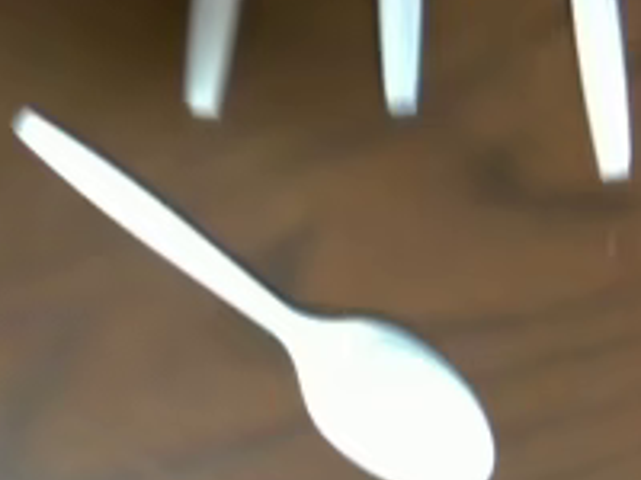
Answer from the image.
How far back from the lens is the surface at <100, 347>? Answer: About 29.7 centimetres.
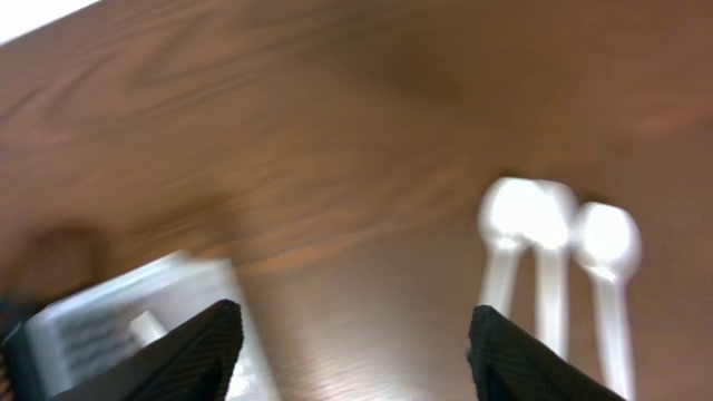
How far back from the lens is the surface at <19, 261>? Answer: About 36.9 centimetres.
